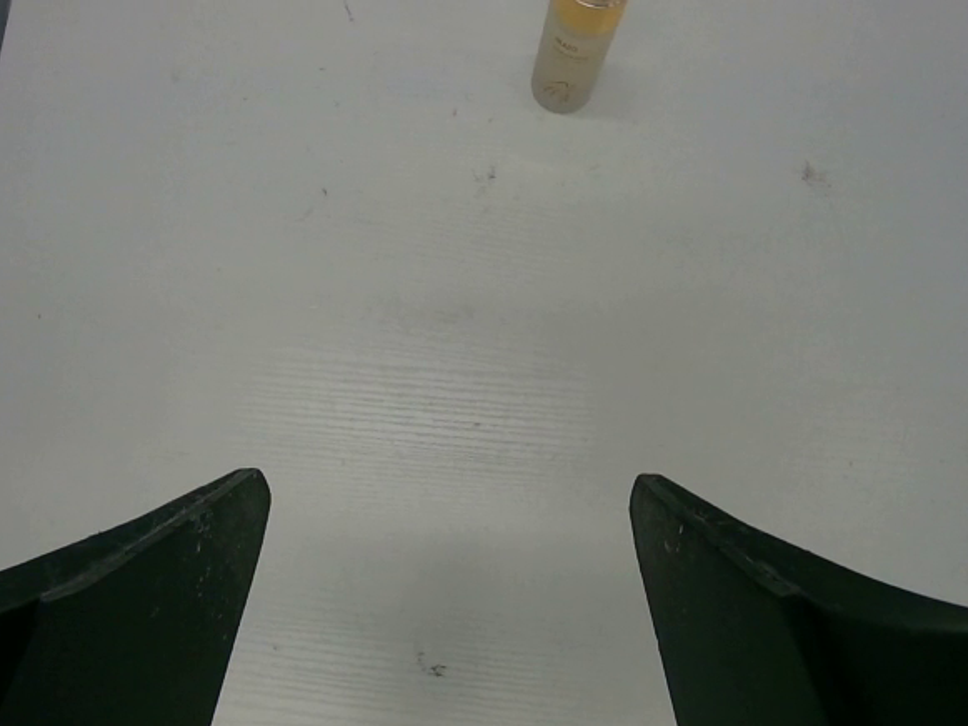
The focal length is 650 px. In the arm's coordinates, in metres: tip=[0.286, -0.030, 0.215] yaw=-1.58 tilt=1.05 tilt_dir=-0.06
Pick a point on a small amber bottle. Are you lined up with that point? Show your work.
Small amber bottle: at (585, 49)
Spot straight below the gripper: (436, 504)
Error right in the picture ≈ 0.072 m
Error up in the picture ≈ 0.226 m
Picture right, in the arm's axes = (cos(yaw), sin(yaw)) = (cos(-1.58), sin(-1.58)) = (-0.009, -1.000)
Picture up, in the arm's axes = (-sin(yaw), cos(yaw)) = (1.000, -0.009)
Move = error right × picture right + error up × picture up = 0.072 × (-0.009, -1.000) + 0.226 × (1.000, -0.009) = (0.225, -0.074) m
New position = tip + move = (0.286, -0.030) + (0.225, -0.074) = (0.511, -0.104) m
Length of the move = √(0.225² + (-0.074)²) = 0.237 m
Lined up (within 0.02 m)? 0.237 ≥ 0.02, so no
